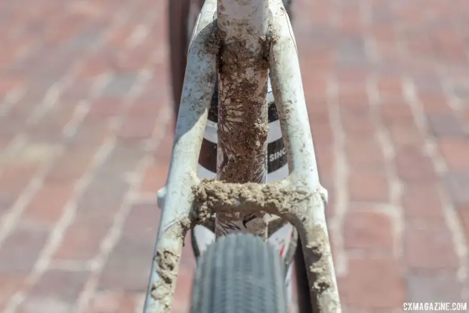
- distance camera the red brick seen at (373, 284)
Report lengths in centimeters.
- Approximately 124.3 cm.
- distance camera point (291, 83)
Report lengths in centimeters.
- Approximately 71.6 cm.
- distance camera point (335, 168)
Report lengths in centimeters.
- Approximately 148.0 cm.
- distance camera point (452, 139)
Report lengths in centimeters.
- Approximately 155.9 cm.
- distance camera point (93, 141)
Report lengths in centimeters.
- Approximately 157.5 cm.
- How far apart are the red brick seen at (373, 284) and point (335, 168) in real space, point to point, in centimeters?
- Just about 29.5 cm.
